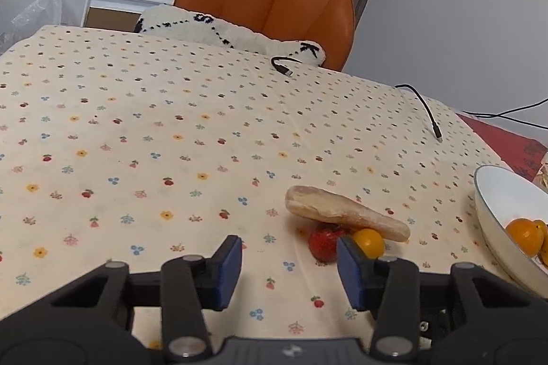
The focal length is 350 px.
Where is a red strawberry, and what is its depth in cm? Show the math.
Location: (323, 241)
Opposite edges: (317, 259), (333, 224)
Size in pixels = sqrt((333 - 317)^2 + (259 - 224)^2) = 38 px
Actual size ≈ 2.4 cm
Distance from the camera = focal length * actual size / size in pixels = 350 * 2.4 / 38 = 22.1 cm
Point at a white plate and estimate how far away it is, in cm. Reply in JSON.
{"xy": [505, 197], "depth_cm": 35.8}
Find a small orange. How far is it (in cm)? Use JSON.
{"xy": [523, 231], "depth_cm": 26.8}
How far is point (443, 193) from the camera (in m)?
0.350
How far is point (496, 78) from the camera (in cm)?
103.6
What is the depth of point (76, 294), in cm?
7.5
